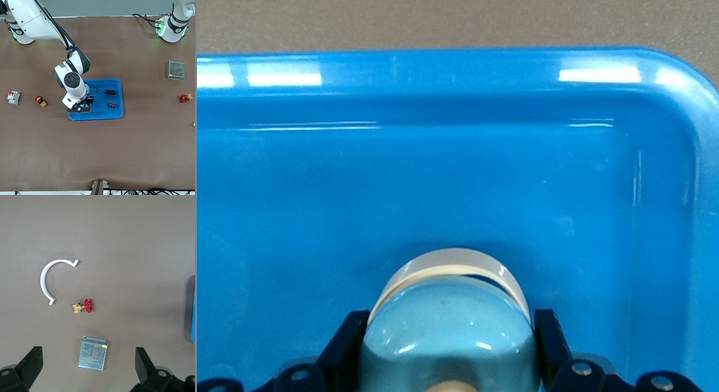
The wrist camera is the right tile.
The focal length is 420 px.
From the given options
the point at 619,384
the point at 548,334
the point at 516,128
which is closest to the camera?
the point at 619,384

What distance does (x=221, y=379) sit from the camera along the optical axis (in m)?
0.113

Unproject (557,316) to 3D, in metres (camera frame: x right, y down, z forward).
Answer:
(0.041, 0.049, 0.172)

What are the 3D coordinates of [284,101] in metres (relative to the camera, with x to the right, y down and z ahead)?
(-0.057, -0.031, 0.139)

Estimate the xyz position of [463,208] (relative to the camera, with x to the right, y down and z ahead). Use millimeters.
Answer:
(2, 5, 167)

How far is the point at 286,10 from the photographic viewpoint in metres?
0.162

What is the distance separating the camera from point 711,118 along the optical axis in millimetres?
126

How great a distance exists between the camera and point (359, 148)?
0.544 ft

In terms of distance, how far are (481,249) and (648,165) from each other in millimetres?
72

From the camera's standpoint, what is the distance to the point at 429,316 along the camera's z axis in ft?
0.408

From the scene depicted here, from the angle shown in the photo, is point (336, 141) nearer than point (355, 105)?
No

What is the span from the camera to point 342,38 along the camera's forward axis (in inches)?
6.37

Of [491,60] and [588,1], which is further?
[588,1]

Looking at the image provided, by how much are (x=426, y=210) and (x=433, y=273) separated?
3.3 centimetres

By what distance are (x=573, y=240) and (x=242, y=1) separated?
0.523 ft

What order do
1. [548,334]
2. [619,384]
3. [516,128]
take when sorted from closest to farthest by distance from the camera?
[619,384] → [548,334] → [516,128]

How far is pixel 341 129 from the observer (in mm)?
165

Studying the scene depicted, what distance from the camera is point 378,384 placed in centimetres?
12.5

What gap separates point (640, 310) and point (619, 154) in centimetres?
6.2

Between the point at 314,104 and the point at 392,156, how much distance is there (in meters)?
0.037

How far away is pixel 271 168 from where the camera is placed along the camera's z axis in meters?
0.170

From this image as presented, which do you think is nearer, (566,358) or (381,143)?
(566,358)

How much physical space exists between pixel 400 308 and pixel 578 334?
8.3 cm
